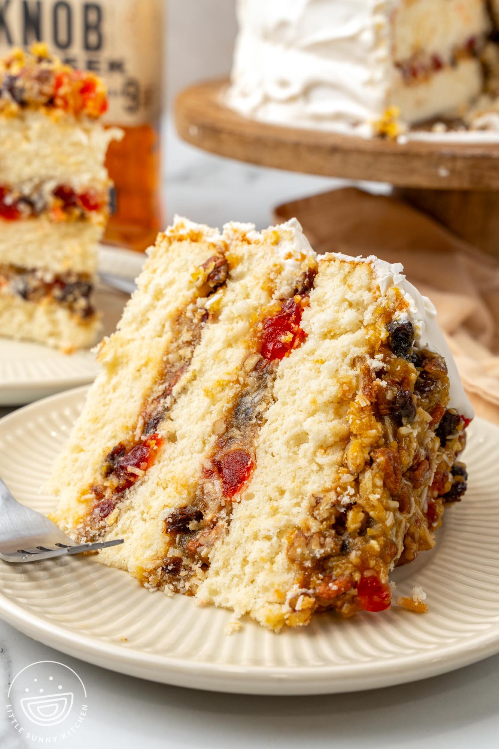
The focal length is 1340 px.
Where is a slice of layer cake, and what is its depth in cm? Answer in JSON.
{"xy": [267, 425], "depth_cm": 36.6}
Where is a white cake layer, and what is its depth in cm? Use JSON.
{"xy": [297, 447], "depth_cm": 35.9}
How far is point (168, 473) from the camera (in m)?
0.375
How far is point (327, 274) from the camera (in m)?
0.368
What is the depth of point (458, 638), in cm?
32.9
